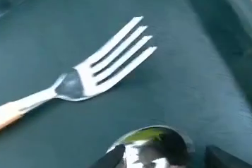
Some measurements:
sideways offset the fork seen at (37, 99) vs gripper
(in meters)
Left: 0.076 m.

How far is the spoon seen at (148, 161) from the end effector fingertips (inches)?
About 0.4 in.

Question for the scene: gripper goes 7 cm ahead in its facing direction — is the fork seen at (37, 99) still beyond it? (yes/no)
No.

